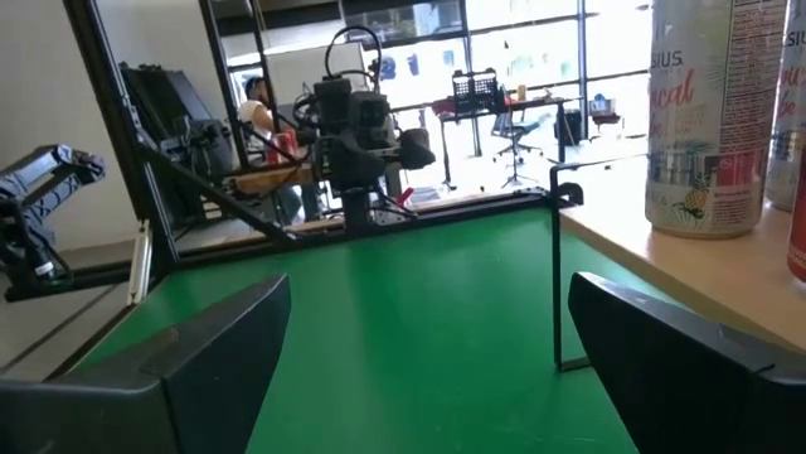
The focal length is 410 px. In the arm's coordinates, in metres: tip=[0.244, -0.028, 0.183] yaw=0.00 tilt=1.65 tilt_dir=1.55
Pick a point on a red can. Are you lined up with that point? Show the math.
Red can: at (796, 257)
Where the gripper would land if it went straight down: below the image
Gap right in the image: about 0.152 m
Gap up in the image: about 0.059 m
Image right, in the arm's axes = (cos(yaw), sin(yaw)) = (cos(0.00), sin(0.00)) = (1.000, 0.000)
Image up, in the arm's axes = (-sin(yaw), cos(yaw)) = (0.000, 1.000)
Move = gap right * image right + gap up * image up = 0.152 * (1.000, 0.000) + 0.059 * (0.000, 1.000) = (0.152, 0.059) m
Target = tip + move = (0.244, -0.028) + (0.152, 0.059) = (0.396, 0.031) m
Distance to move = sqrt(0.152^2 + 0.059^2) = 0.163 m
Lined up (within 0.02 m)? 0.163 >= 0.02, so no
